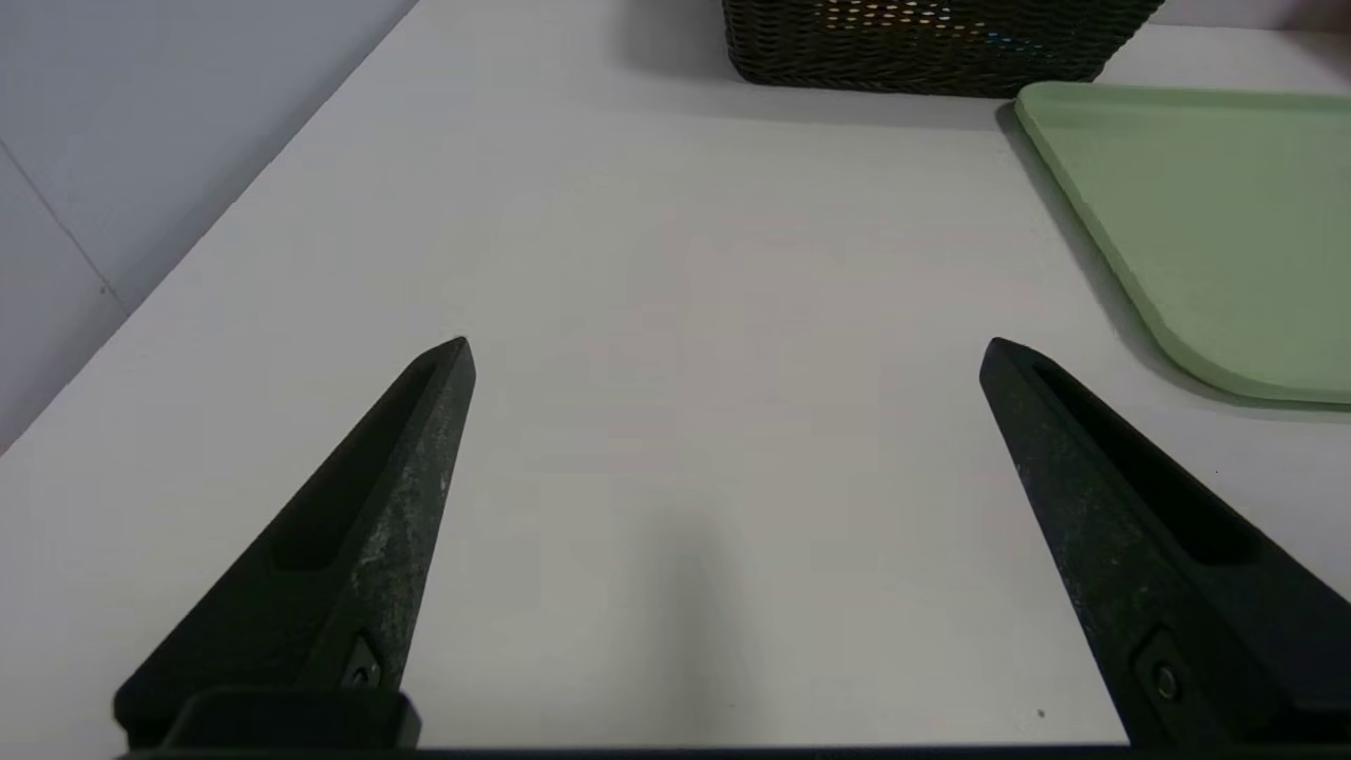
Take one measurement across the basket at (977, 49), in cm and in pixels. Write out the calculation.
Real size ≈ 23.3 cm
Edge pixels: (728, 48), (1117, 48)
Apparent size = 1117 - 728 = 389 px
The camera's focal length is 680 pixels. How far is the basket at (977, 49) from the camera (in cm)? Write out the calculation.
Depth = focal length × real size / apparent size = 680 × 23.3 / 389 = 40.7 cm
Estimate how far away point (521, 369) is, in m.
0.27
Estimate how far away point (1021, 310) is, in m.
0.30
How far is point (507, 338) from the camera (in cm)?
28.2
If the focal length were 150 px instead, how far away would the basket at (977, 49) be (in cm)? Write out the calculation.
Depth = focal length × real size / apparent size = 150 × 23.3 / 389 = 9.0 cm
